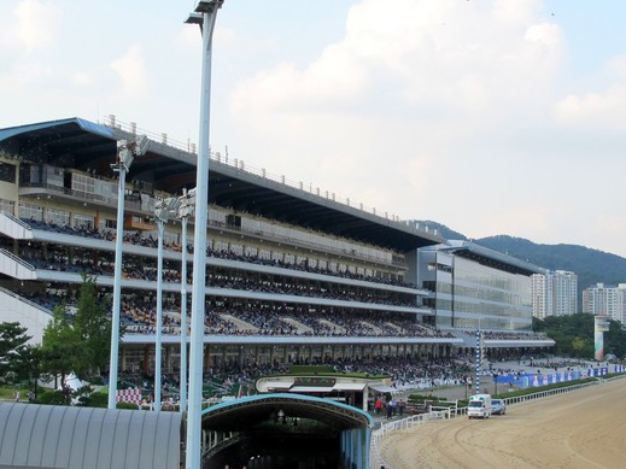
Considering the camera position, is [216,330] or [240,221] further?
[240,221]

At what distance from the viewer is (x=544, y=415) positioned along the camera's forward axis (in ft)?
202

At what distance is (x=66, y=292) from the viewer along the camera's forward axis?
176ft

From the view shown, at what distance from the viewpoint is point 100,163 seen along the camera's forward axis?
191 feet

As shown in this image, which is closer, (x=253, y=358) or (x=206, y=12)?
(x=206, y=12)

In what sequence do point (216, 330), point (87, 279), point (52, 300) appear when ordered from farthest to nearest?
point (216, 330) > point (52, 300) > point (87, 279)

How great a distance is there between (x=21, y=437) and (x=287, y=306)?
5658cm

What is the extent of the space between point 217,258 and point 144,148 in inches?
1609

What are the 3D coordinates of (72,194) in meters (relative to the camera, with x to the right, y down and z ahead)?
(-13.64, -2.26, 54.68)

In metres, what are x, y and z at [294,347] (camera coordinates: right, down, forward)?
(-1.46, 9.17, 77.48)

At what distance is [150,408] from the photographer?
39798 millimetres

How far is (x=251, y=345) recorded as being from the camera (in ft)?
231

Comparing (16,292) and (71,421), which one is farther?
(16,292)

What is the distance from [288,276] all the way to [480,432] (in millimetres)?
32577

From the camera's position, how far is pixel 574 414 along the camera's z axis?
62553 millimetres

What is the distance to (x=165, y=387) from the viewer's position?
51.1 m

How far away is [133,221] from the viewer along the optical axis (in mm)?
61710

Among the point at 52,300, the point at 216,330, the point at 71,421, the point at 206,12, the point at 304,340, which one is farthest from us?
the point at 304,340

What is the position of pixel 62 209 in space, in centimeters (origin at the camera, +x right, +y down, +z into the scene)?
(-1441, -145, 5528)

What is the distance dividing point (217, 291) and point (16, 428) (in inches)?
1697

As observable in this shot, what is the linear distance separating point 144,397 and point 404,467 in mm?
14911

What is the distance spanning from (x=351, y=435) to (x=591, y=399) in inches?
1924

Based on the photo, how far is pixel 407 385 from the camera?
249 ft
